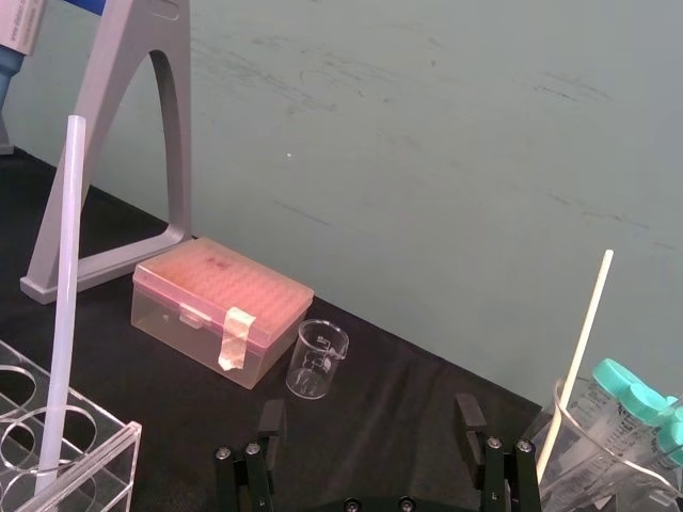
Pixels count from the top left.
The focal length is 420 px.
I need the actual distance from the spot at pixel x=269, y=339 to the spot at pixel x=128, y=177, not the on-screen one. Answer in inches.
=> 27.2 inches
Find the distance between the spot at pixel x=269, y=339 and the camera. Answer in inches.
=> 11.3 inches
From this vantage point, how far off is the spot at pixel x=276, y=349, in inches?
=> 12.5 inches
